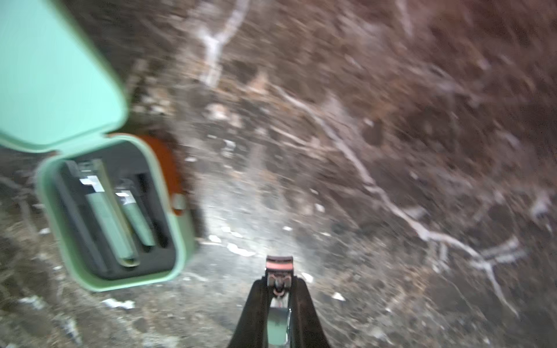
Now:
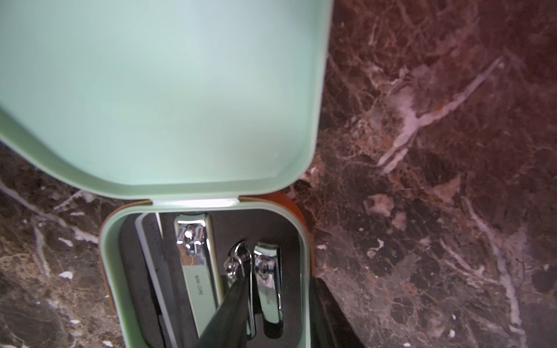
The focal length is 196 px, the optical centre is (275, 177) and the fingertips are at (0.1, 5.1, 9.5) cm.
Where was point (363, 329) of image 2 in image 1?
[248, 223]
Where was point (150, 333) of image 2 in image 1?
[88, 260]
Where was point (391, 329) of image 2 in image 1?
[269, 217]
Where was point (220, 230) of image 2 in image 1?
[109, 166]
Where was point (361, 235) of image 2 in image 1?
[212, 141]
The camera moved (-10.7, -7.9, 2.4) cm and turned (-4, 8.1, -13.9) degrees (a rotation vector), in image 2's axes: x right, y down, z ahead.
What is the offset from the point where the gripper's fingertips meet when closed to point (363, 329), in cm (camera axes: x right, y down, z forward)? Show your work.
Match in image 1: (248, 223)
Lens distortion: small
With the camera's turn undone = (248, 223) rotated by (4, -8.1, 13.9) degrees = (211, 199)
Shift in x = 211 - 363 = -152 px
Pixels from centre = 211 - 275 = -64 px
Depth = (focal length * move right - pixels from centre * move ahead) / shift = (196 * (-10.7) - (-64) * 2.4) / (-152) = (-2097.2 - (-153.6)) / (-152) = -1943.6 / (-152) = 12.8 cm
Right of the camera ≈ 5.8 cm
Down from the camera ≈ 9.3 cm
Offset = (right, down, depth) - fingertips = (5.8, 9.3, 12.8) - (0.1, 5.1, 9.5) = (5.7, 4.2, 3.3) cm
Would closing now pinch that exact spot? no
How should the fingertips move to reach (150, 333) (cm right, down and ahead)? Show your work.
Match in image 1: (88, 260)
Lens distortion: small
With the camera's turn undone = (88, 260) rotated by (4, -8.1, 13.9) degrees = (15, 200)
Shift in x = 15 - 150 = -135 px
Pixels from centre = 15 - 275 = -260 px
Depth = (focal length * move right - pixels from centre * move ahead) / shift = (196 * (-10.7) - (-260) * 2.4) / (-135) = (-2097.2 - (-624)) / (-135) = -1473.2 / (-135) = 10.9 cm
Right of the camera ≈ -7.0 cm
Down from the camera ≈ 8.1 cm
Offset = (right, down, depth) - fingertips = (-7.0, 8.1, 10.9) - (0.1, 5.1, 9.5) = (-7.1, 3.0, 1.4) cm
Would closing now pinch that exact spot? no
